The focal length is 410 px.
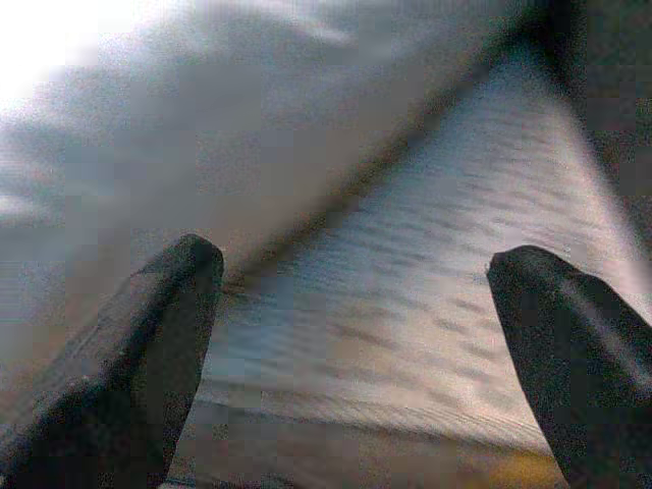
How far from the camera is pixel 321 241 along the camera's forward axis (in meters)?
0.25

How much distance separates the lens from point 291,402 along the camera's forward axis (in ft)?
0.62

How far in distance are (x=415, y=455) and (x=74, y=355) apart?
162mm

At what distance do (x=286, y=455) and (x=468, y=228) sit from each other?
164 mm

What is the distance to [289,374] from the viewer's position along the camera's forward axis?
0.20 m

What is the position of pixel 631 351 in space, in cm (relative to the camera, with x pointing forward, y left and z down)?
(6.1, -4.5, 1.6)

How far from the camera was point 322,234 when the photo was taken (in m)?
0.25

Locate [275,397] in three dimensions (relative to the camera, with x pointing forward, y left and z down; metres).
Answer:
(0.192, 0.023, 0.072)

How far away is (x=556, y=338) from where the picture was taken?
7.5cm

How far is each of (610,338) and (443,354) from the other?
144 millimetres

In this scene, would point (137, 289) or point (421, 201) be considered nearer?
point (137, 289)

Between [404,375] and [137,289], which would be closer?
[137,289]

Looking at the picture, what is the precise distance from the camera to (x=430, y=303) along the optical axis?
0.22 m

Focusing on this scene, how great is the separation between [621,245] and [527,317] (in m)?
0.21

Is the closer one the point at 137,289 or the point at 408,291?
the point at 137,289

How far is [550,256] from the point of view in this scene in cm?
8.5

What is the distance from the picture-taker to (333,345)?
0.674 feet
